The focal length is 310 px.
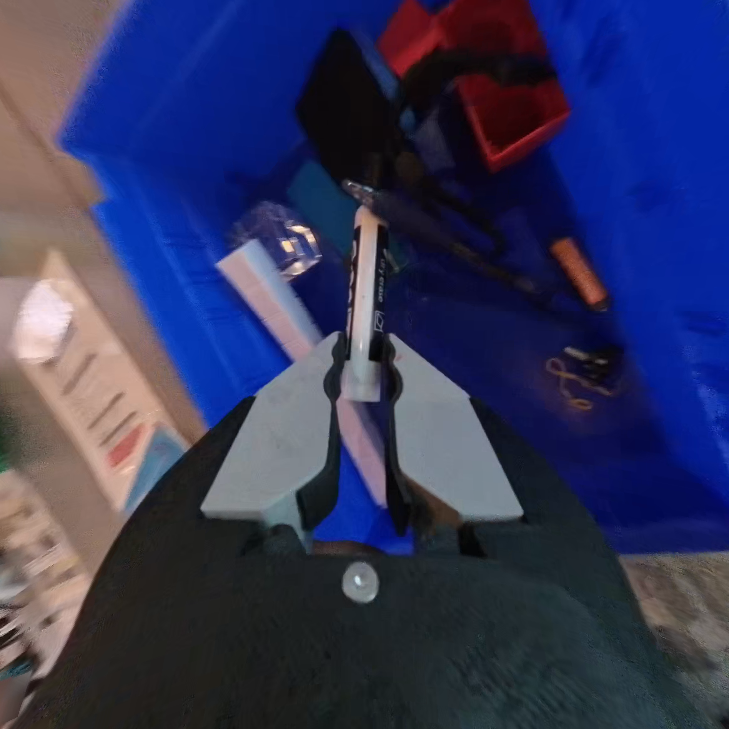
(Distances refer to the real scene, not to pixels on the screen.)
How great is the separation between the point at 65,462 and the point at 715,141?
2.218 ft

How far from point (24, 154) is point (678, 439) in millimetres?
565

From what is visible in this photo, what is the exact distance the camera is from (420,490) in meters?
0.068

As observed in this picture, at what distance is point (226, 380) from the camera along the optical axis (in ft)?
0.569

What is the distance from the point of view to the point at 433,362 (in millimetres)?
201

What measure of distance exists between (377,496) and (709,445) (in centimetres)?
17.5

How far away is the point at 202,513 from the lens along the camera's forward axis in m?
0.063

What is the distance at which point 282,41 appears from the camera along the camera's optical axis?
0.445 ft

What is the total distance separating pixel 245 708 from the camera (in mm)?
38

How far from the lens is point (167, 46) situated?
12.2 centimetres

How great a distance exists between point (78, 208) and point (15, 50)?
0.132 meters

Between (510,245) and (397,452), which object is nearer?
(397,452)

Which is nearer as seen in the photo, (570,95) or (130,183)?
(570,95)

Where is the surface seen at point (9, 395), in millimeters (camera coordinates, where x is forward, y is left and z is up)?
(466, 535, -47)

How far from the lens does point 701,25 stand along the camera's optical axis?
0.068 m

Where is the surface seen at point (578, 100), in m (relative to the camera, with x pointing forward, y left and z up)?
(0.114, -0.079, 0.096)

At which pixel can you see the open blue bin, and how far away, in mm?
[186,164], 177 mm

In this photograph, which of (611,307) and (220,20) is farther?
(611,307)

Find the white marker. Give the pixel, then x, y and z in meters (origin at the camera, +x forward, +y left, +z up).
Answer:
[364, 292], at (0.134, 0.000, 0.031)
